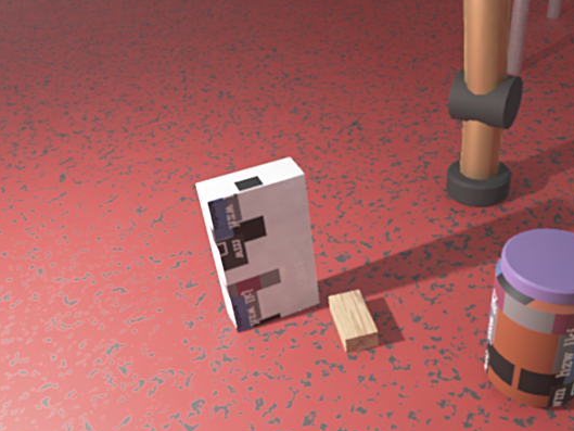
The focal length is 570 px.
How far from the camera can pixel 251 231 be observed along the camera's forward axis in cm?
55.6

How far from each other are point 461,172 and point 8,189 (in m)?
0.703

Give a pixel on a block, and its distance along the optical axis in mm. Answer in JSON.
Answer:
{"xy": [353, 321], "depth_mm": 581}

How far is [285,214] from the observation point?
0.561 meters

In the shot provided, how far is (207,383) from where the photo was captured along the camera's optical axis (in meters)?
0.565

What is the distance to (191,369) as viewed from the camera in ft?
1.912

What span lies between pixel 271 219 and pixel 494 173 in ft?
1.151

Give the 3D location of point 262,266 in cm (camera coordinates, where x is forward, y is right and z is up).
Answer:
(58.2, -2.5, -5.2)

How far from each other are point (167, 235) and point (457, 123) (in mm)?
519

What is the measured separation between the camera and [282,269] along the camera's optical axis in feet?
1.950

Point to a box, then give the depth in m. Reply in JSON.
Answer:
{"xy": [262, 241], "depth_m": 0.566}

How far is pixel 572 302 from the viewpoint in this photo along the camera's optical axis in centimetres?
41.9

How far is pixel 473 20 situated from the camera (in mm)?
624

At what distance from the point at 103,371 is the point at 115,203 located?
33.5cm

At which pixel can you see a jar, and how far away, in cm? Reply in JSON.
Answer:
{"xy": [545, 316], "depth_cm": 42.9}

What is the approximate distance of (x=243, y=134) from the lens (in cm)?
102.0

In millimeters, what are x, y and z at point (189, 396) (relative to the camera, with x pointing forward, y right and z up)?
(555, -94, -175)
